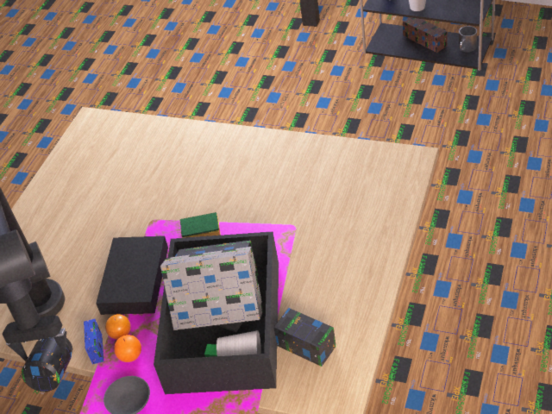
[request] I'd like the real length of the box located at (304, 336), please. Use metres. Answer in a sentence.
[reply] It comes to about 0.14 meters.
[request] Could you tell me the width of the box located at (304, 336)? Use metres. Tell me briefly.
[reply] Around 0.10 meters, I'd say.
